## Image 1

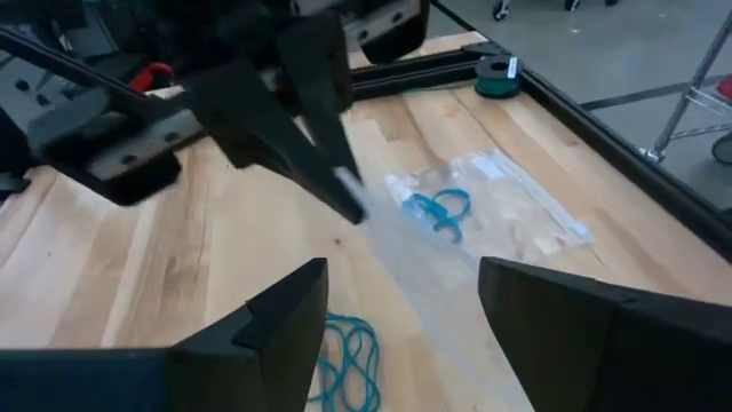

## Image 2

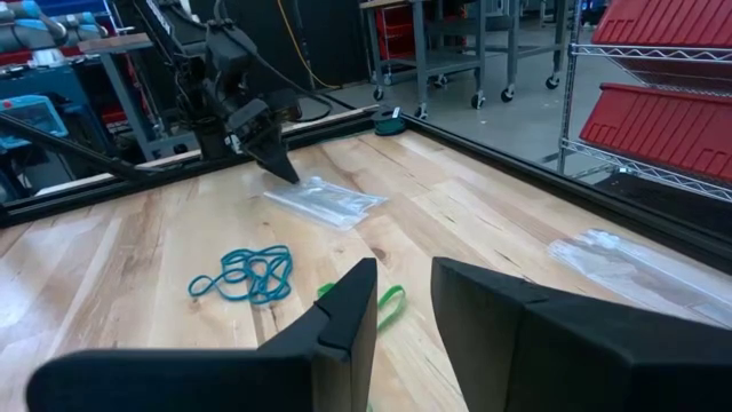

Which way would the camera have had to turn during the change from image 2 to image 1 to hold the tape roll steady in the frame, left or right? Right
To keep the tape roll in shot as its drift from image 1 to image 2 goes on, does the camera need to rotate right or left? Left
